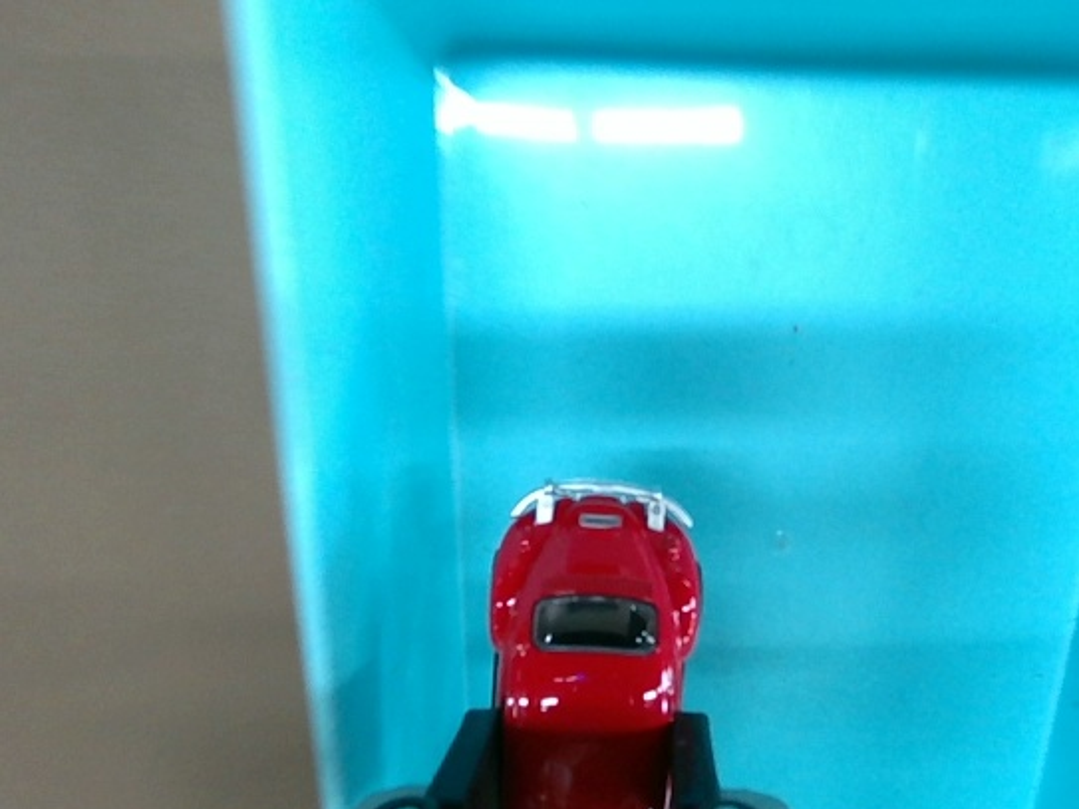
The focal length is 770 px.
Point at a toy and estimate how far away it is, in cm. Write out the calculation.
Pixel: (599, 577)
Edges: (501, 712), (671, 719)
Size in pixels = √((671 - 501)² + (719 - 712)²) = 170 px
True size ≈ 3.3 cm
Depth = focal length × true size / size in pixels = 770 × 3.3 / 170 = 14.9 cm
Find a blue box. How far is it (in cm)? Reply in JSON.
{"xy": [899, 283], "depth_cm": 23.6}
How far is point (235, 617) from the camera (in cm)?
26.2
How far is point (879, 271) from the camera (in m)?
0.23
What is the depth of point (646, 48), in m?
0.21
